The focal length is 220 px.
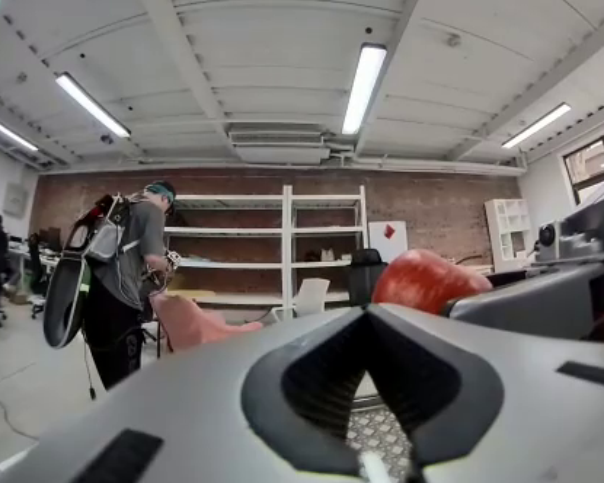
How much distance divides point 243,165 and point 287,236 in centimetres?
151.7

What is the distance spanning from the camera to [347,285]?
10.073 ft

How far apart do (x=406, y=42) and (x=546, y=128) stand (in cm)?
335.4

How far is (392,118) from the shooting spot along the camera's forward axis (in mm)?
2408

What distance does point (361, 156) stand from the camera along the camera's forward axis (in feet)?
10.89

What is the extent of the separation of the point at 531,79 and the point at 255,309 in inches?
178.45

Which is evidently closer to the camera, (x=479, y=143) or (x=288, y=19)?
(x=288, y=19)

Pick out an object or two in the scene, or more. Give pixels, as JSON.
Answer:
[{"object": "backpack", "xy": [105, 239]}, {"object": "apple", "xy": [427, 280]}]

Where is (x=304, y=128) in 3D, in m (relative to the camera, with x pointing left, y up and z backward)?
(0.007, 1.472, -2.668)

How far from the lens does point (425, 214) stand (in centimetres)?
325.9

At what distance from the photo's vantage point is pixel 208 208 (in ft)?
10.98

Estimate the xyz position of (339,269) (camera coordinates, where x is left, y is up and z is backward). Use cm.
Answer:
(-52.1, -40.7, -308.9)

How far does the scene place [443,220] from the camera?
3234mm

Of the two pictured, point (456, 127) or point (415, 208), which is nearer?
point (456, 127)

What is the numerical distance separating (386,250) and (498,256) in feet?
7.84

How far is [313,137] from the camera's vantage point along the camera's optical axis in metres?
2.71

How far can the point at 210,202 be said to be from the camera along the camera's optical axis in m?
3.03

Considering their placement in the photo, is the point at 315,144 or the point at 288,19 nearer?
the point at 288,19
